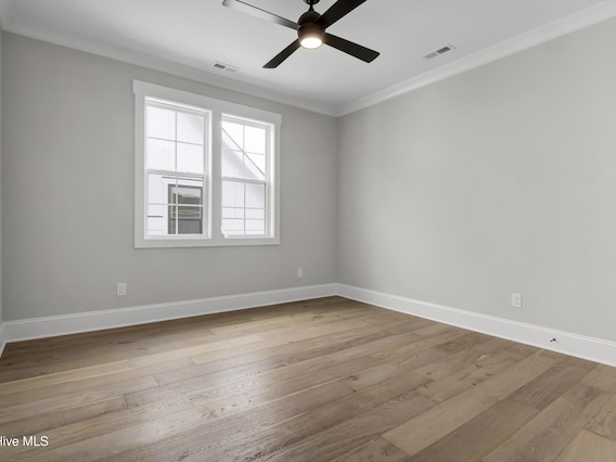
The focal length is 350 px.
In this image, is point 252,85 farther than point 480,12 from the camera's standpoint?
Yes

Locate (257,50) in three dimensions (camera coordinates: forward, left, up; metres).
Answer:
(3.45, 0.50, 1.79)

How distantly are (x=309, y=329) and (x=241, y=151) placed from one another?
7.90ft

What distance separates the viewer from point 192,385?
224 centimetres

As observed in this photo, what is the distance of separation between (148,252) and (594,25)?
4443mm

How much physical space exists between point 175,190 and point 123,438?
2739 millimetres

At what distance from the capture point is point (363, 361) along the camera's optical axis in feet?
8.82

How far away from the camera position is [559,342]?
3.00m

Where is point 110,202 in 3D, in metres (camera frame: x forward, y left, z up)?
(3.40, 1.97, 0.28)

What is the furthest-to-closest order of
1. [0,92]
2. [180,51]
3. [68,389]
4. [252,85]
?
[252,85] → [180,51] → [0,92] → [68,389]

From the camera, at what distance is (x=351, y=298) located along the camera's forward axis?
16.3 feet

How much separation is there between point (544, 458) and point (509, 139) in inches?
105

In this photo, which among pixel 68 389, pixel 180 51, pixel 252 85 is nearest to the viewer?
pixel 68 389

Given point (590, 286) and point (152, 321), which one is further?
point (152, 321)

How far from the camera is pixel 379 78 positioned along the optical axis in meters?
4.12

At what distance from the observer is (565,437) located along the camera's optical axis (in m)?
1.77

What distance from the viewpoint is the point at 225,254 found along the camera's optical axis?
417cm

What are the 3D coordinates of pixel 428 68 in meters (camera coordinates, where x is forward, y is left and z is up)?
(3.83, -1.31, 1.76)

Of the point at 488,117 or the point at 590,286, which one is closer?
the point at 590,286

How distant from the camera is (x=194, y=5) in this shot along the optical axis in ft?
8.98

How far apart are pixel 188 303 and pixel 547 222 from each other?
361 cm

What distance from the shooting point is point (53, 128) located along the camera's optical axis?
3.11 meters

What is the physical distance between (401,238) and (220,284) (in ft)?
7.46
